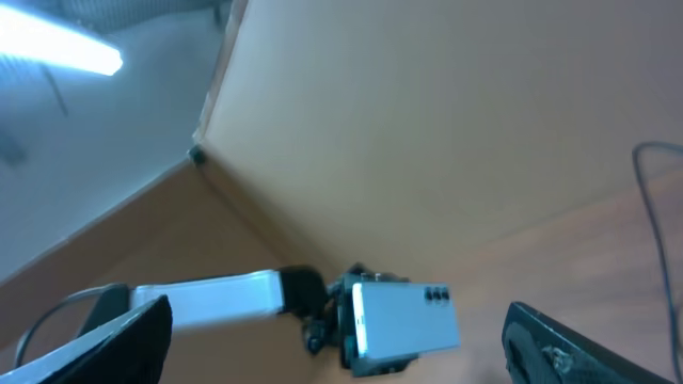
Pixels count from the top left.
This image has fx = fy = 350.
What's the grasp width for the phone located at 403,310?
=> 6.9 centimeters
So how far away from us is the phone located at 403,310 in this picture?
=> 35.9 centimeters
